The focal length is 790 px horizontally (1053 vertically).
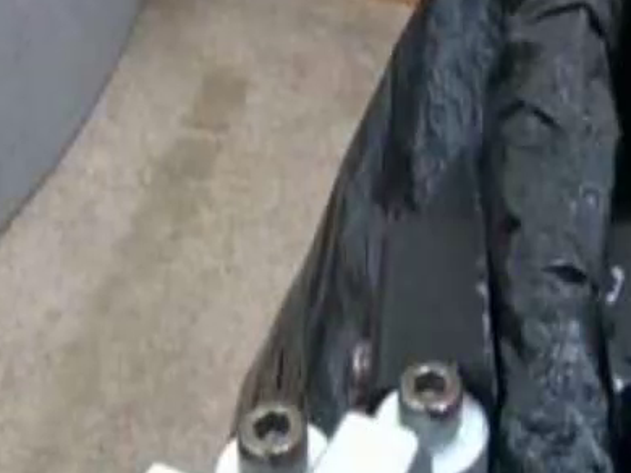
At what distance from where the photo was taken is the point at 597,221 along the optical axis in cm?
10.5

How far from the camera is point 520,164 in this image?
108mm

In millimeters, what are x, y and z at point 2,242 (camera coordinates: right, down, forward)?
(-229, 2, 635)

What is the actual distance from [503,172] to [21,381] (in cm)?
50.4

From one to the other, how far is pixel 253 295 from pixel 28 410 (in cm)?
16.6

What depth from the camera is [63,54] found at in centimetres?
67.1

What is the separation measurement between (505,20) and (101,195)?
1.933 feet

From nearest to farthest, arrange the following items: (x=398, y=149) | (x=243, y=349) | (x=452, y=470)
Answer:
(x=452, y=470) → (x=398, y=149) → (x=243, y=349)

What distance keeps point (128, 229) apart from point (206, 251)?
0.063 m

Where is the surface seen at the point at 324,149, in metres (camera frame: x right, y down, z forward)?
(0.012, -0.062, 0.752)

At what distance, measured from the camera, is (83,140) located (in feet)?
2.371

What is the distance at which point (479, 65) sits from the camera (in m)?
0.129

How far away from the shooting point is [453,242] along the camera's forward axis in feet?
0.358

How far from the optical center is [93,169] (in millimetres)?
702

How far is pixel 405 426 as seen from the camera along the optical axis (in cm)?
9.0

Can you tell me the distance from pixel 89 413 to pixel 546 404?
19.34 inches

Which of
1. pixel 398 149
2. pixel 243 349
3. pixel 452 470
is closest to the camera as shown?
pixel 452 470

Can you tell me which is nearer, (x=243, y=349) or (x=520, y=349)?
(x=520, y=349)

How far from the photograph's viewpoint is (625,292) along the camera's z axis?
103mm

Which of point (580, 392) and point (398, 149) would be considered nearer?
point (580, 392)

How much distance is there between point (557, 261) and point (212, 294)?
533mm

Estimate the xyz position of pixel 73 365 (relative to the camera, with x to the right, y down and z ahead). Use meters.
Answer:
(-0.160, 0.065, 0.570)
